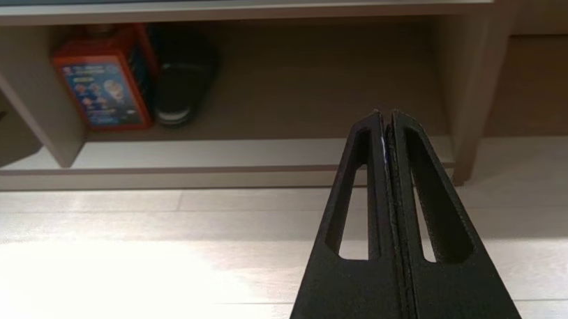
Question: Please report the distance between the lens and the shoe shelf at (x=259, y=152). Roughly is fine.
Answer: About 37 inches from the camera.

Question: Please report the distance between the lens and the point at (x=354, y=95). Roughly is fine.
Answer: About 40 inches from the camera.

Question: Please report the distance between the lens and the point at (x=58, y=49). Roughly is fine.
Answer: About 36 inches from the camera.

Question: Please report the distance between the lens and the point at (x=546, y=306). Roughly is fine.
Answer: About 29 inches from the camera.

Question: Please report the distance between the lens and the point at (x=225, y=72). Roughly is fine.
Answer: About 44 inches from the camera.

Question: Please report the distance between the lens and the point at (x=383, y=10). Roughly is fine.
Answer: About 25 inches from the camera.

